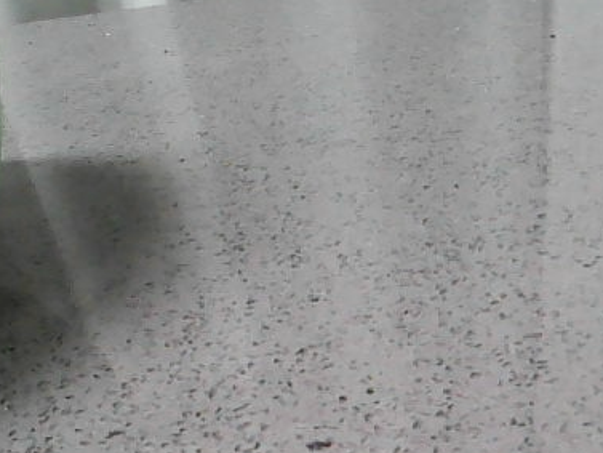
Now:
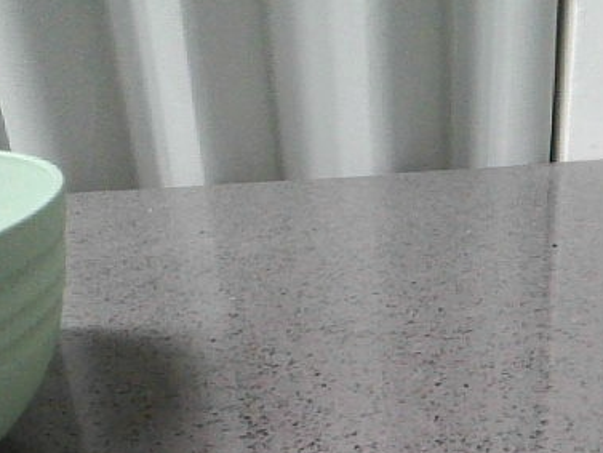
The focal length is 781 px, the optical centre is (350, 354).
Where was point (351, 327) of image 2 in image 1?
[330, 137]
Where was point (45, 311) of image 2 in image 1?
out of view
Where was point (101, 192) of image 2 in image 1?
[54, 19]
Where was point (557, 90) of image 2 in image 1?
out of view
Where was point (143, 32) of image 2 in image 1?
out of view
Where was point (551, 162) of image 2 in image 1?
out of view
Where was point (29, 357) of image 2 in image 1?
out of view
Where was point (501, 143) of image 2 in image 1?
out of view
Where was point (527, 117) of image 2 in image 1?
out of view
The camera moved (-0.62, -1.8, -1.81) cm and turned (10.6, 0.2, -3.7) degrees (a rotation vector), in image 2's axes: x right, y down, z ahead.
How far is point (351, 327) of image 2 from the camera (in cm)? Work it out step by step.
In image 1: (330, 137)
Lens distortion: small
Without the rotation = (330, 137) rotated by (-10.6, -0.2, 3.7) degrees = (337, 286)
Shift in y = 286 - 327 = -41 px
Pixels from centre = 286 - 354 = -68 px
Depth = (focal length * move down - pixels from centre * move ahead) / shift = (781 * (-1.8) - (-68) * (-1.81)) / (-41) = (-1405.8 - 123.08) / (-41) = -1528.88 / (-41) = 37.3 cm
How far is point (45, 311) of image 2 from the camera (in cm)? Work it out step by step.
In image 1: out of view, so can't triangulate
Estimated depth ~ 24.7 cm
